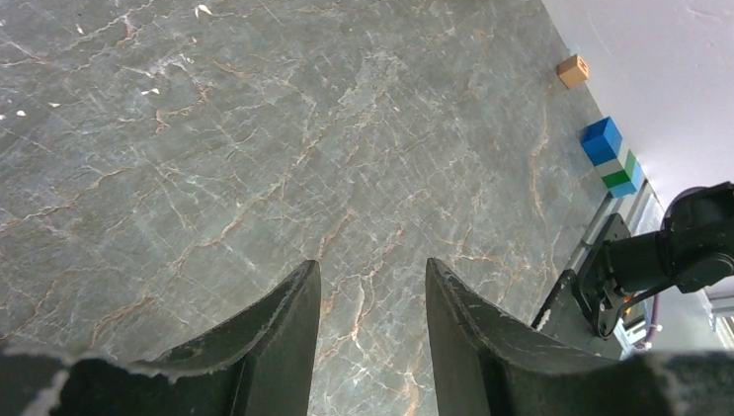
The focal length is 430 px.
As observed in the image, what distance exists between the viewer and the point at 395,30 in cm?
39.1

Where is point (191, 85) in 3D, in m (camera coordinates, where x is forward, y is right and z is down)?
(0.247, -0.101, -0.070)

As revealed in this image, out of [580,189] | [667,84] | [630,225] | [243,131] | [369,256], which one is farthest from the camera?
[667,84]

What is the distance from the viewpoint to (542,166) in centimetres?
49.0

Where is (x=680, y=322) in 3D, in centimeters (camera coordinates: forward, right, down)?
(60.0, 45.5, 16.7)

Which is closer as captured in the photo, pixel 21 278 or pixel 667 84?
pixel 21 278

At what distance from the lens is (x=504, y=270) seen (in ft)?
1.239

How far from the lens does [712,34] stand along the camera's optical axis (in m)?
0.588

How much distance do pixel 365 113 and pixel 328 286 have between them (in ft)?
0.461

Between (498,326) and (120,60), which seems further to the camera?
(120,60)

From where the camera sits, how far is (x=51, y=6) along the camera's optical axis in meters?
0.215

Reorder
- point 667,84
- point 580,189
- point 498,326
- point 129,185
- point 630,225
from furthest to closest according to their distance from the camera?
point 667,84 > point 630,225 > point 580,189 > point 129,185 > point 498,326

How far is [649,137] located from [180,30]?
2.364 ft

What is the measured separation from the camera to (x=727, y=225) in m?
0.387

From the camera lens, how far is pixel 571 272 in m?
0.453

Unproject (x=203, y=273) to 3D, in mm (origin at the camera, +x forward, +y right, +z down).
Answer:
(218, -83, 33)

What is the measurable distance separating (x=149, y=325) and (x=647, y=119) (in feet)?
2.505

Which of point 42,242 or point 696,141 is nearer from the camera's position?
point 42,242

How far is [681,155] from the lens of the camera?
0.672 m

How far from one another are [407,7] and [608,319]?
0.388 metres

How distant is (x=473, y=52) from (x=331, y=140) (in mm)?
256

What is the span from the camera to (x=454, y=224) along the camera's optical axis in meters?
0.355

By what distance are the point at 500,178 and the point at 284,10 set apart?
0.821 ft
